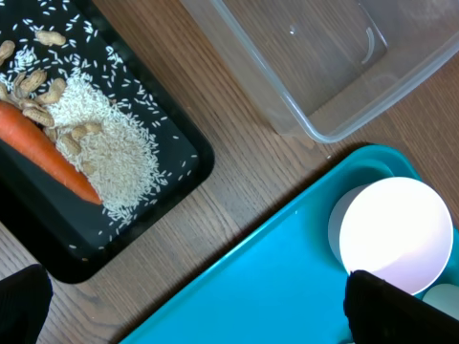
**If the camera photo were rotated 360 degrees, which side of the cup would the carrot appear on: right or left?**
left

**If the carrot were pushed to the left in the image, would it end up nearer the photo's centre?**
no

